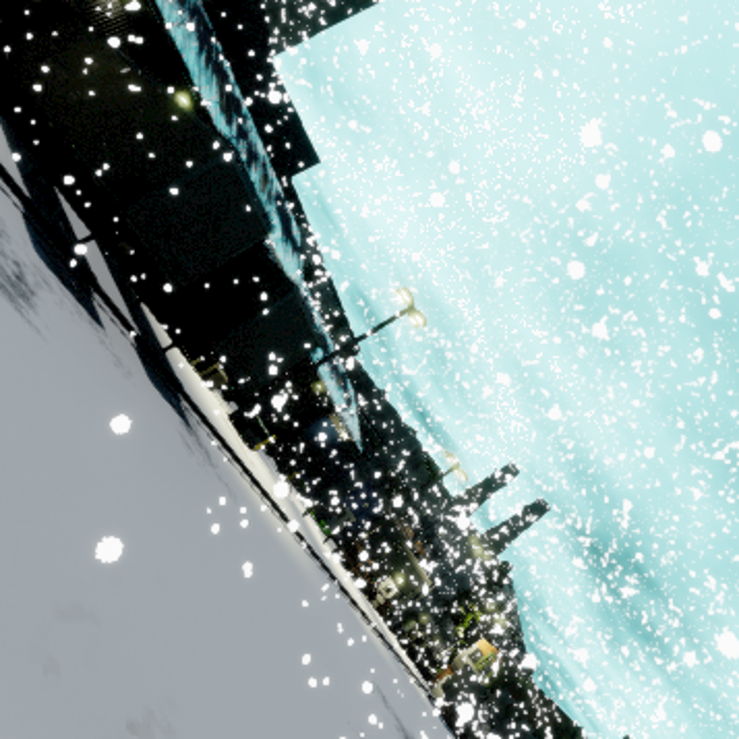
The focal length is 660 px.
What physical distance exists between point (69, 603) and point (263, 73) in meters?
28.6

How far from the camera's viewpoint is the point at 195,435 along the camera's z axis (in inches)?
803

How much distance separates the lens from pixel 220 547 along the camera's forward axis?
570 inches

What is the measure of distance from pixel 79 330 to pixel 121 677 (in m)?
8.74

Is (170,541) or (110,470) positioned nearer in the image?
(110,470)

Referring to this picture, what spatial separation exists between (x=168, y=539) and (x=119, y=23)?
76.5 ft

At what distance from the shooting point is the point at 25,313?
11.0 m

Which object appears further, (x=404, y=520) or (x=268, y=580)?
(x=404, y=520)

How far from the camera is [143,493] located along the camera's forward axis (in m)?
11.3

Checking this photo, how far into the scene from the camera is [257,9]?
28.3m

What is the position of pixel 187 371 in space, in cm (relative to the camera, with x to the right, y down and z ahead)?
(-665, -7, 2588)

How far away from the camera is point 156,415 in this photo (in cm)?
1640

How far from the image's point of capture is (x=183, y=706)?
779 centimetres

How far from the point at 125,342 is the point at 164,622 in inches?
431

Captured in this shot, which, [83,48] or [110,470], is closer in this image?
[110,470]

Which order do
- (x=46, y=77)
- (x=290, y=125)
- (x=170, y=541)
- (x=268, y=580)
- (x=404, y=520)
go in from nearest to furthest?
(x=170, y=541) → (x=268, y=580) → (x=46, y=77) → (x=290, y=125) → (x=404, y=520)

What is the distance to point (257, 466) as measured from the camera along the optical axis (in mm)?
30365

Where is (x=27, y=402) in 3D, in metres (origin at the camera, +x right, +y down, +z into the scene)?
(-4.11, 0.34, 8.74)

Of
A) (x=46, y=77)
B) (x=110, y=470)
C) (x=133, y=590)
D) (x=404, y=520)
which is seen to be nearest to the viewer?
(x=133, y=590)

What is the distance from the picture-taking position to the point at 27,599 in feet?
19.8

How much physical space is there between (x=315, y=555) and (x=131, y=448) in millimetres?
22080

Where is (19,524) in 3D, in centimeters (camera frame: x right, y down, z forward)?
(-315, 137, 667)

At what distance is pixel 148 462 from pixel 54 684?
24.2 feet
